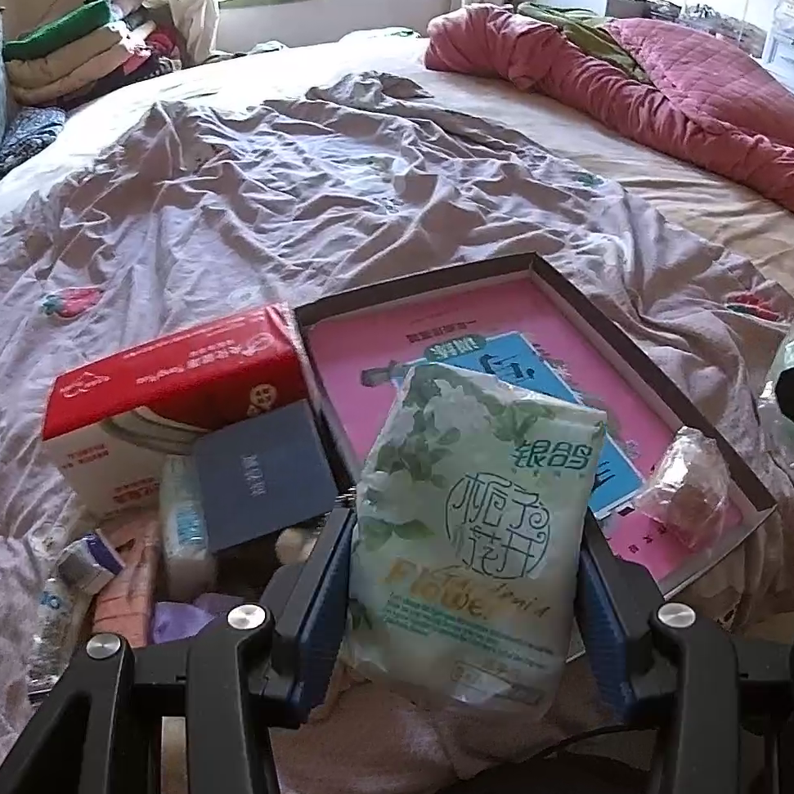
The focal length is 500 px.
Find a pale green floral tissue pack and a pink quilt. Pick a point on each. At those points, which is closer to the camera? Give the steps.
Pale green floral tissue pack: pixel (479, 469), depth: about 11.1 cm
Pink quilt: pixel (715, 111), depth: about 72.1 cm
Compare the depths: 11.1 < 72.1
Closer: pale green floral tissue pack
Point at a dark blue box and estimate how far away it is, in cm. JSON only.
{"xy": [262, 469], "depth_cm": 24.5}
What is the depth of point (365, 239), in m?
0.47
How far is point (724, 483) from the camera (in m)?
0.28
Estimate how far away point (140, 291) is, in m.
0.43
